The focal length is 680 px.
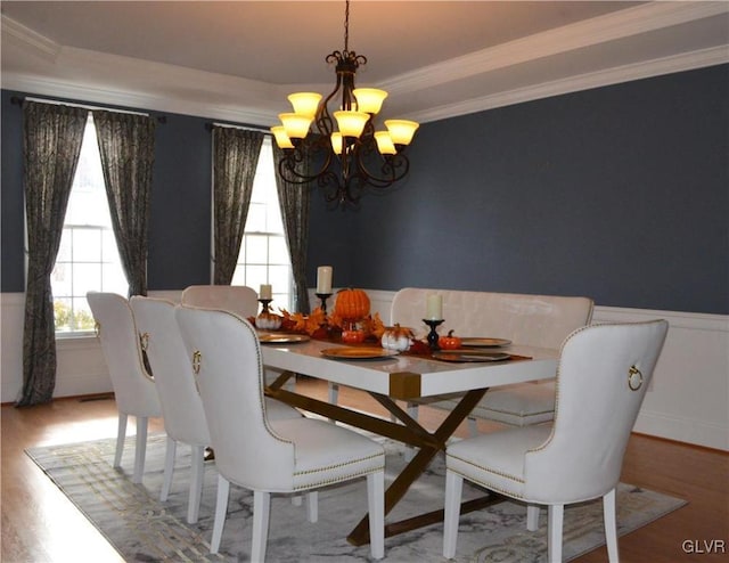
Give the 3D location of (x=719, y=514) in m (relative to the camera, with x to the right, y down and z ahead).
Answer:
(1.71, 1.12, 3.26)

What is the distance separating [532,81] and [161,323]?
3.67 m

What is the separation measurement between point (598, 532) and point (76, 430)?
350 centimetres

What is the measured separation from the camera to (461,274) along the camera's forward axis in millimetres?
6215

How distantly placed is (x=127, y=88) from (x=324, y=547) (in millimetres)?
4431

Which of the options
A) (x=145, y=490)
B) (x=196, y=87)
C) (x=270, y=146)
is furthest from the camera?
(x=270, y=146)

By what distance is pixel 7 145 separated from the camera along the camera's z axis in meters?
5.43

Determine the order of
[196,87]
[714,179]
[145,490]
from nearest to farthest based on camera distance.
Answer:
[145,490] < [714,179] < [196,87]

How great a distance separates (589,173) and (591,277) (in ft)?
2.60

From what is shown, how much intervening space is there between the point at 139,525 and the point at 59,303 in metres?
3.38

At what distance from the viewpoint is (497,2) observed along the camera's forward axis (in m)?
4.12

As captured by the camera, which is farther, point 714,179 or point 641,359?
point 714,179

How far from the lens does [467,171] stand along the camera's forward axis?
20.2ft

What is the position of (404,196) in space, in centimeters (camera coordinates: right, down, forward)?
(41, -86, 683)

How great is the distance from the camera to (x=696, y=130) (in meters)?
4.54

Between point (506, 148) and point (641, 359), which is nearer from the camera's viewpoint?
point (641, 359)

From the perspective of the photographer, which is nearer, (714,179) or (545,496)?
(545,496)

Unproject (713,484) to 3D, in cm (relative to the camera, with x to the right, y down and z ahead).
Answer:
(192, 112, 372)

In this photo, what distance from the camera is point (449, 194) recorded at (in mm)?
6340

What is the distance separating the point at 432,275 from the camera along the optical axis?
6535 millimetres

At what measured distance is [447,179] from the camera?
20.9 feet

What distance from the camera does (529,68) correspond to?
16.4 feet

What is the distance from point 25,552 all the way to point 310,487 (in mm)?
1230
